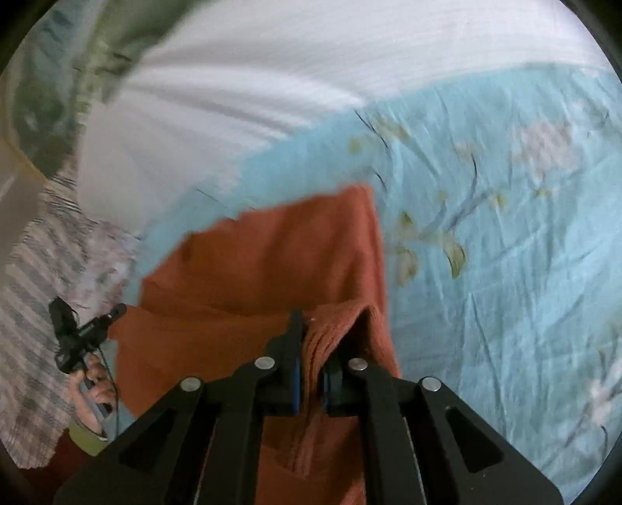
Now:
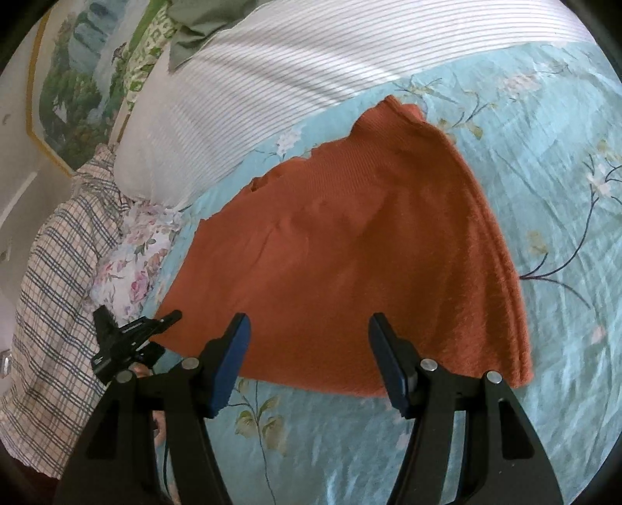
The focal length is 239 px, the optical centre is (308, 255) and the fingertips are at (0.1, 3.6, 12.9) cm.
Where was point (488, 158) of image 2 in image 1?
[458, 319]
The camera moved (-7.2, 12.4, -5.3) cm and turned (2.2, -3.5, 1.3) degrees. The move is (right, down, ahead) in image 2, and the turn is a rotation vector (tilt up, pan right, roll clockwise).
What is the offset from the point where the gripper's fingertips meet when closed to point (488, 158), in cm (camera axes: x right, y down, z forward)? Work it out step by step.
Match in image 1: (458, 319)
Lens distortion: too large to triangulate
Estimated depth ≈ 15.1 cm
Right of the camera ≈ 15.7 cm
Down from the camera ≈ -8.4 cm
From the fingertips = (right, down, depth) - fingertips = (15.7, -8.4, 15.1) - (0.1, 3.6, 12.9) = (15.6, -12.0, 2.2) cm
Between the fingers? no
